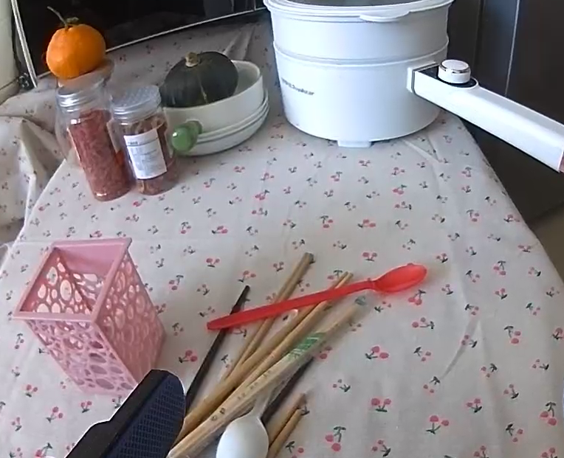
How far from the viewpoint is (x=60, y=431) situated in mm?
310

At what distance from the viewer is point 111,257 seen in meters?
0.325

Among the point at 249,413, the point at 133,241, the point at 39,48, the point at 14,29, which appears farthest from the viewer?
the point at 14,29

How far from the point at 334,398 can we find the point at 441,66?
1.141ft

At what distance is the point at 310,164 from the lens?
0.538 metres

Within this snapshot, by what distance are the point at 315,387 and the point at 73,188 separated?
435 millimetres

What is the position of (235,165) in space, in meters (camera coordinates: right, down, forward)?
(-0.059, -0.077, 0.557)

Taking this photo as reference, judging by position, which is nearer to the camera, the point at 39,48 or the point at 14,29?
the point at 39,48

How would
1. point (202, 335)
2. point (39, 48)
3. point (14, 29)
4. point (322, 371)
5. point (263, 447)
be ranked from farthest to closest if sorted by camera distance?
point (14, 29) > point (39, 48) > point (202, 335) > point (322, 371) > point (263, 447)

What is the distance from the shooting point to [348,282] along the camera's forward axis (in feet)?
1.290

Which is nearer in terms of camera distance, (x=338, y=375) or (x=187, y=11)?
(x=338, y=375)

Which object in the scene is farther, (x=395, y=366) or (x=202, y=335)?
(x=202, y=335)

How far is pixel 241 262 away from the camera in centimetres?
42.9

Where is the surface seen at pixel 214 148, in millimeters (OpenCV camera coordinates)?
(-86, -99, 561)

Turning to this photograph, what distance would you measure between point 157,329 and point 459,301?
253 millimetres

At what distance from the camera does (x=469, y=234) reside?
41.5 cm

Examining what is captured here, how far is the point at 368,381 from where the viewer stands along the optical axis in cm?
31.3

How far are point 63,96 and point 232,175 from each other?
0.224 m

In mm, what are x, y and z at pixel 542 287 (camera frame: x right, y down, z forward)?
(223, 51, 345)

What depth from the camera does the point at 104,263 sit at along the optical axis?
329 mm

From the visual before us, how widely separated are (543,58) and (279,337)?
0.553 metres

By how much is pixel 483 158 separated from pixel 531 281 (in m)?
0.207

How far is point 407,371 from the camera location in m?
0.314
